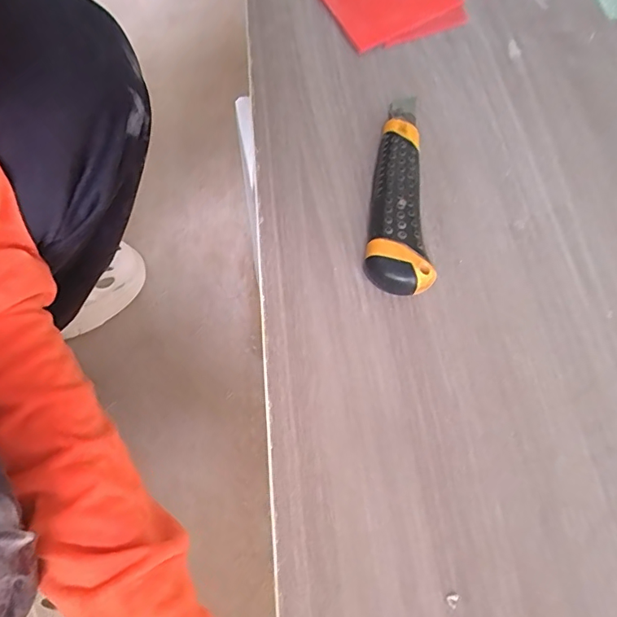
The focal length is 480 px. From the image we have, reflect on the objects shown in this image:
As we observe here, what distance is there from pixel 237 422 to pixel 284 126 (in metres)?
0.349

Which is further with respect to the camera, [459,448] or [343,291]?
[343,291]

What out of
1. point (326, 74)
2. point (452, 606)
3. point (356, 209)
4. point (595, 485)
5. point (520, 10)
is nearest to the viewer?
point (452, 606)

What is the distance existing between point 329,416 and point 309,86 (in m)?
0.265

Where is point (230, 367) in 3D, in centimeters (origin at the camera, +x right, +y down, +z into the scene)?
(-9.7, 7.3, 59.5)

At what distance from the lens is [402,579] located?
230mm

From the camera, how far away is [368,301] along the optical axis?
0.297m

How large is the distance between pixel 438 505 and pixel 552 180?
24.2 cm

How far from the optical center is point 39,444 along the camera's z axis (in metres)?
0.256

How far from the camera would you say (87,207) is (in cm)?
32.1

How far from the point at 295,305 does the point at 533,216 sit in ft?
0.583

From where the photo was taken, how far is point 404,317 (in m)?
0.294

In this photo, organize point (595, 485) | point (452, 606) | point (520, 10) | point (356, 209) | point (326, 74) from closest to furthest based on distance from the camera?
point (452, 606)
point (595, 485)
point (356, 209)
point (326, 74)
point (520, 10)

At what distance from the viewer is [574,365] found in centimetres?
27.9

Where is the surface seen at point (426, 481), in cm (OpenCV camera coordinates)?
(6.2, 9.1, 25.0)

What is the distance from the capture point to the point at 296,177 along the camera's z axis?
1.115ft

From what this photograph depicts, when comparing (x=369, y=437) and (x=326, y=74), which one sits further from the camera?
(x=326, y=74)

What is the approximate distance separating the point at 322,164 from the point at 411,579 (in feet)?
0.867

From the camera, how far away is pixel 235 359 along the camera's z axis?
60.0 centimetres

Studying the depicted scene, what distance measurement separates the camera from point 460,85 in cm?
39.9

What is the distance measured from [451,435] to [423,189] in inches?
6.68

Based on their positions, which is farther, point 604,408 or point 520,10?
point 520,10

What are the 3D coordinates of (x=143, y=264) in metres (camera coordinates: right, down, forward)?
(-0.217, -0.058, 0.630)
